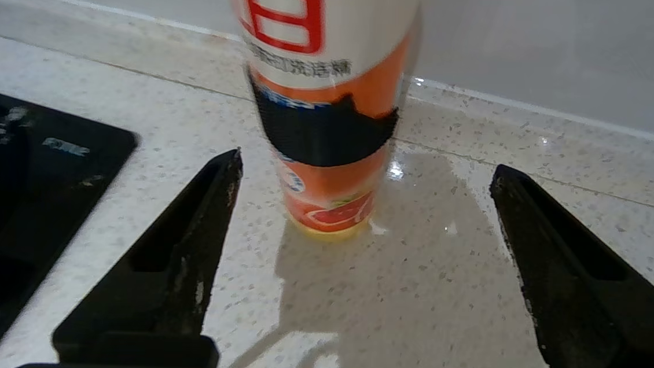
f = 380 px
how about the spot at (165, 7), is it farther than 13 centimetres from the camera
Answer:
yep
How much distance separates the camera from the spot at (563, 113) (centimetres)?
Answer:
21.7
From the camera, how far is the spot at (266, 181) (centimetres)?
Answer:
21.1
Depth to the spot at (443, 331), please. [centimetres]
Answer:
17.4
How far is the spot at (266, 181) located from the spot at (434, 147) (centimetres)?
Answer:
10.4
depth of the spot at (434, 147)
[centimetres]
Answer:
23.0
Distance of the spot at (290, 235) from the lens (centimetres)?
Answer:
19.4
